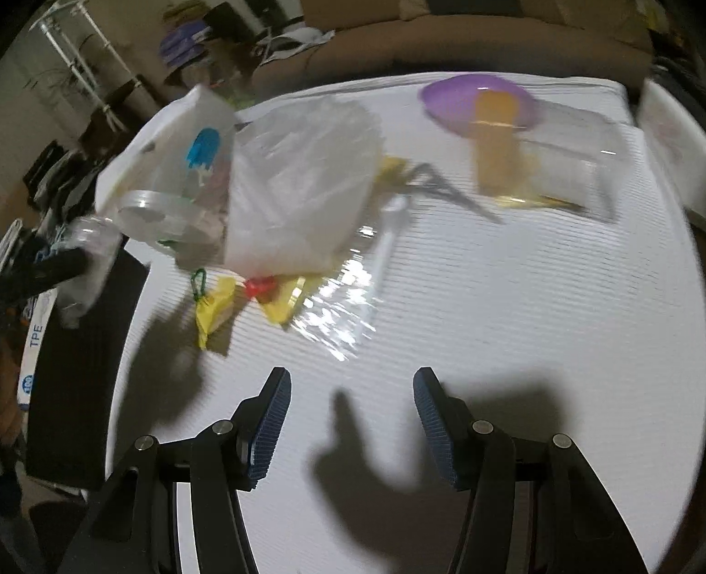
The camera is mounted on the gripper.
Query: The spot at (x=475, y=383) — depth? Tell me briefly.
Result: Roughly 143 millimetres.
Query: How much distance lies between the spot at (x=475, y=383) and the spot at (x=442, y=514), point to point? Tell me briefly.
Result: The distance is about 78 millimetres.
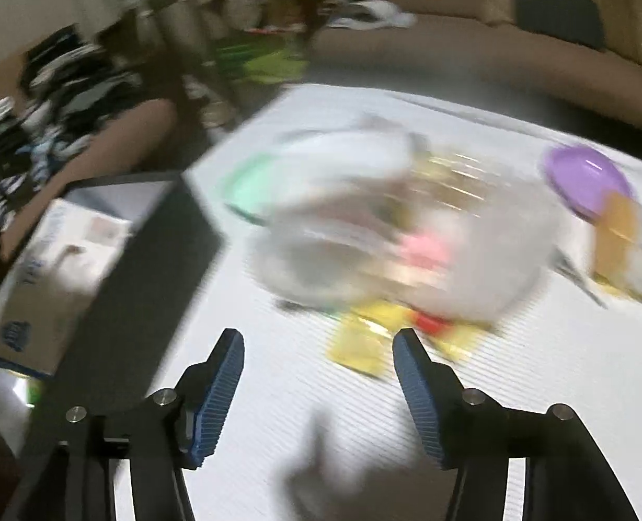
Query: The spot at (x=477, y=358) — depth? Tell me briefly.
Result: Roughly 238 millimetres.
Query: How much distance lies between the spot at (x=477, y=358) and the spot at (x=375, y=378), point to point? Tell me briefly.
Result: The distance is about 88 millimetres.
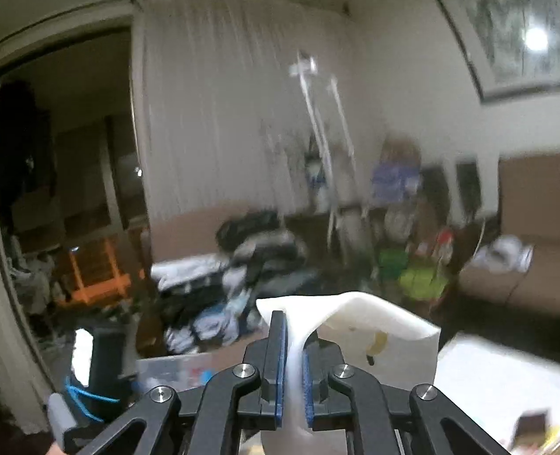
Query: The spot at (x=221, y=259) — depth? Tell me briefly.
Result: Roughly 1340 millimetres.
Query: How much distance lies between the spot at (x=105, y=106) and the spot at (x=107, y=246), point to point? Tell me briefly.
Result: The distance is about 1678 millimetres.
